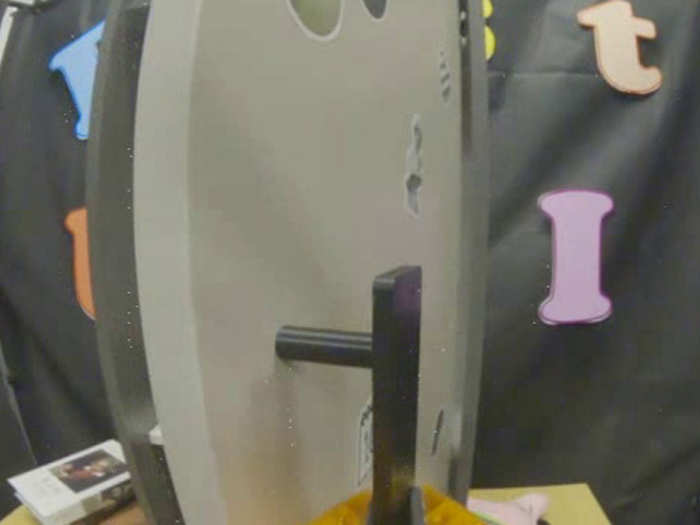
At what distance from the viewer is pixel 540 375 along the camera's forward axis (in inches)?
34.44

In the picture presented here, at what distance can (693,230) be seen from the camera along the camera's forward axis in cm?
78.3

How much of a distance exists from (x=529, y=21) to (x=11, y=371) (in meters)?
1.570

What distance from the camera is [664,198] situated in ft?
2.634

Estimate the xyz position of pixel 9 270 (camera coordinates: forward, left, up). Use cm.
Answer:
(101.4, 86.8, 0.0)

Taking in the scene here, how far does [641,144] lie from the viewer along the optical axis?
0.798 meters

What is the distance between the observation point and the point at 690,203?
783 millimetres

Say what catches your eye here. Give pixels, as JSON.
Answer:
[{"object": "dark upright bar handle", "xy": [396, 403]}, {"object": "pale grey shoe cabinet door", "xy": [281, 203]}]

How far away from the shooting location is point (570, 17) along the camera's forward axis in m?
0.825

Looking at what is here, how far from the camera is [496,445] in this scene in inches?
35.57

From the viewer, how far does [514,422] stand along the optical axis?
0.891 metres

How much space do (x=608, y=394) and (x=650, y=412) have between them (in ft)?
0.372

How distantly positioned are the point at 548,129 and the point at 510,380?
568 millimetres

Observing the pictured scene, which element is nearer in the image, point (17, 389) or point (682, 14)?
point (682, 14)

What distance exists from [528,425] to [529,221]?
468 mm

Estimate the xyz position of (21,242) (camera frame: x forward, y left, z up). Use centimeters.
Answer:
(100.9, 81.9, 7.5)
